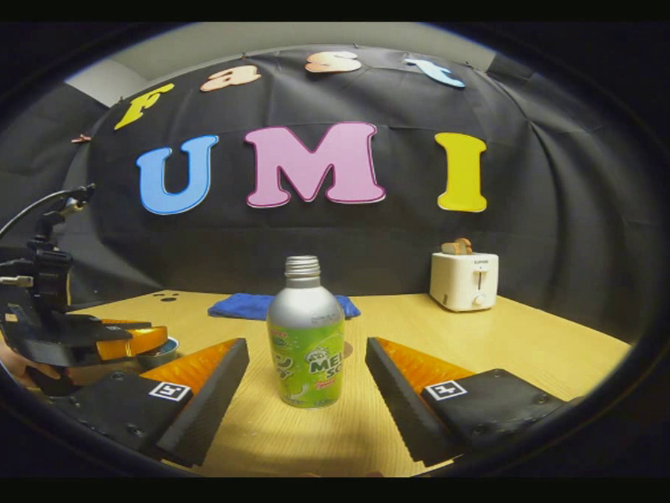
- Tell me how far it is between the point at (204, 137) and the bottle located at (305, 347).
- Approximately 0.686 metres.
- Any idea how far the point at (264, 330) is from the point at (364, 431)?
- Close to 0.317 metres.
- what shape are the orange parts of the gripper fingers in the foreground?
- They're wedge-shaped, tapering to a point at the tip.
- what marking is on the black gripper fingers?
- Each one has a small black-and-white square fiducial tag.
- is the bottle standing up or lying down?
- standing upright
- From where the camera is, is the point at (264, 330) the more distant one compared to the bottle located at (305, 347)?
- yes
